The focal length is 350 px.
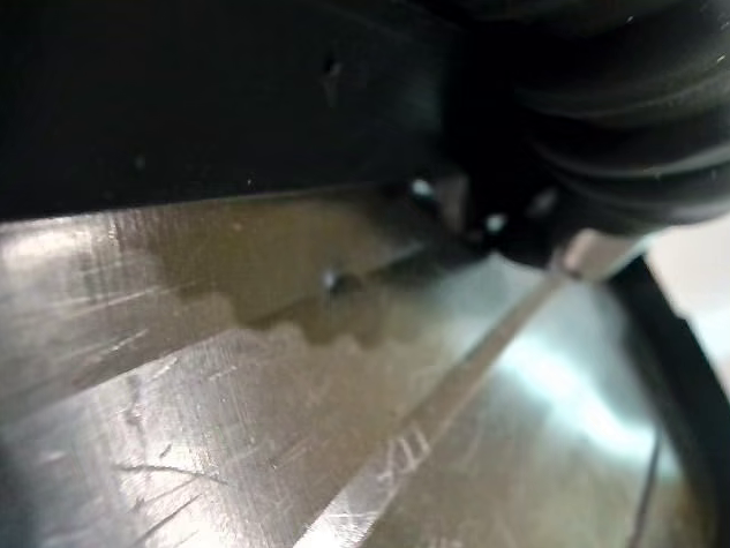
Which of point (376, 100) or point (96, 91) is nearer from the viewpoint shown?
point (96, 91)

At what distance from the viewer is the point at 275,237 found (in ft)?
0.22

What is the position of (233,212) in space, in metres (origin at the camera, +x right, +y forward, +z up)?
(-0.024, 0.064, 0.011)

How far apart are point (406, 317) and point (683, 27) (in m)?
0.07

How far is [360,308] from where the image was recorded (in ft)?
0.25

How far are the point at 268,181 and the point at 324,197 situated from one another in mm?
15

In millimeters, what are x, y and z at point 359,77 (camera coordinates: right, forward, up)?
(-1, 66, 36)

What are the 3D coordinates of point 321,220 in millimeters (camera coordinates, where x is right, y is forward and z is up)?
(-10, 77, 11)

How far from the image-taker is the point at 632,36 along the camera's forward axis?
0.05 m

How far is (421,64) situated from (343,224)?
0.04 metres

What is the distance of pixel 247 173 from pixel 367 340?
4.0cm

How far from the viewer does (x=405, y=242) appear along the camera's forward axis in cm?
9.2

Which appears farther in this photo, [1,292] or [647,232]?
[647,232]

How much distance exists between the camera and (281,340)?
62 millimetres

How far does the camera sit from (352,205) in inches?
3.32

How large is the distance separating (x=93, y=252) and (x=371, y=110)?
0.178ft

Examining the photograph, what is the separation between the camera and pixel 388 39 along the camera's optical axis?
0.06 meters

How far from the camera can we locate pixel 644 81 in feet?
0.17

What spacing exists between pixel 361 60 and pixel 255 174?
0.092ft

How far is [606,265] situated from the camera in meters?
0.09

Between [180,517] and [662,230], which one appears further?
[662,230]
